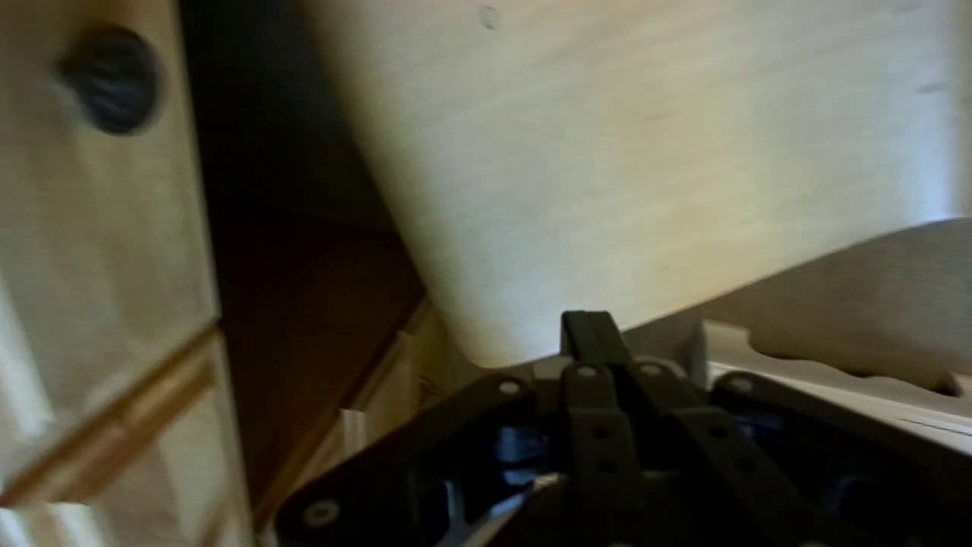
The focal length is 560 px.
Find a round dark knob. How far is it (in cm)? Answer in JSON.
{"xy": [118, 80], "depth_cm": 16.1}
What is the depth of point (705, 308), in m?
0.89
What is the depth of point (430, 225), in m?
0.45
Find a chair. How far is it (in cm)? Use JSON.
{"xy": [607, 153], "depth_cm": 39.8}
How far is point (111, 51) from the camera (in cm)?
15.7
